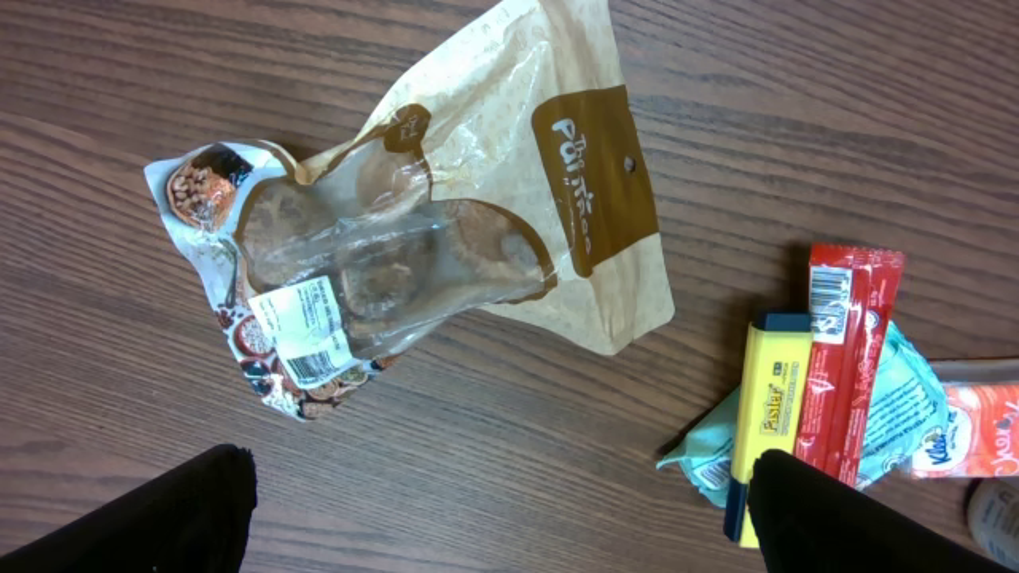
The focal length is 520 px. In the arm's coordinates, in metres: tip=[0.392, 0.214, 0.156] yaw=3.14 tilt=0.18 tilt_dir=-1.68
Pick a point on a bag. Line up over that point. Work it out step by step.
Bag: at (424, 239)
Where the gripper would land: (500, 290)
Offset right in the image ≈ -0.032 m
Offset up in the image ≈ 0.022 m
Image right, in the arm's axes = (cos(yaw), sin(yaw)) = (cos(3.14), sin(3.14)) = (-1.000, 0.002)
Image up, in the arm's axes = (-sin(yaw), cos(yaw)) = (-0.002, -1.000)
Move = offset right × image right + offset up × image up = -0.032 × (-1.000, 0.002) + 0.022 × (-0.002, -1.000) = (0.032, -0.022) m
New position = tip + move = (0.392, 0.214) + (0.032, -0.022) = (0.424, 0.192) m
Distance to move = √(0.032² + (-0.022)²) = 0.039 m
Already lined up (within 0.02 m)? 0.039 ≥ 0.02, so no
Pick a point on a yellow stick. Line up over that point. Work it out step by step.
Yellow stick: at (771, 397)
Where the gripper would land: (500, 290)
Offset right in the image ≈ 0.118 m
Offset up in the image ≈ -0.045 m
Image right, in the arm's axes = (cos(yaw), sin(yaw)) = (cos(3.14), sin(3.14)) = (-1.000, 0.002)
Image up, in the arm's axes = (-sin(yaw), cos(yaw)) = (-0.002, -1.000)
Move = offset right × image right + offset up × image up = 0.118 × (-1.000, 0.002) + (-0.045) × (-0.002, -1.000) = (-0.118, 0.045) m
New position = tip + move = (0.392, 0.214) + (-0.118, 0.045) = (0.274, 0.259) m
Distance to move = √((-0.118)² + 0.045²) = 0.126 m
Already lined up (within 0.02 m)? 0.126 ≥ 0.02, so no
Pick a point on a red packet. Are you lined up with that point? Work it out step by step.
Red packet: at (843, 358)
Where the gripper would land: (500, 290)
Offset right in the image ≈ 0.147 m
Offset up in the image ≈ -0.028 m
Image right, in the arm's axes = (cos(yaw), sin(yaw)) = (cos(3.14), sin(3.14)) = (-1.000, 0.002)
Image up, in the arm's axes = (-sin(yaw), cos(yaw)) = (-0.002, -1.000)
Move = offset right × image right + offset up × image up = 0.147 × (-1.000, 0.002) + (-0.028) × (-0.002, -1.000) = (-0.147, 0.028) m
New position = tip + move = (0.392, 0.214) + (-0.147, 0.028) = (0.245, 0.242) m
Distance to move = √((-0.147)² + 0.028²) = 0.150 m
Lined up (within 0.02 m)? 0.150 ≥ 0.02, so no
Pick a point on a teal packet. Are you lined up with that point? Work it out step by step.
Teal packet: at (900, 430)
Where the gripper would land: (500, 290)
Offset right in the image ≈ 0.178 m
Offset up in the image ≈ -0.062 m
Image right, in the arm's axes = (cos(yaw), sin(yaw)) = (cos(3.14), sin(3.14)) = (-1.000, 0.002)
Image up, in the arm's axes = (-sin(yaw), cos(yaw)) = (-0.002, -1.000)
Move = offset right × image right + offset up × image up = 0.178 × (-1.000, 0.002) + (-0.062) × (-0.002, -1.000) = (-0.178, 0.062) m
New position = tip + move = (0.392, 0.214) + (-0.178, 0.062) = (0.214, 0.276) m
Distance to move = √((-0.178)² + 0.062²) = 0.188 m
Lined up (within 0.02 m)? 0.188 ≥ 0.02, so no
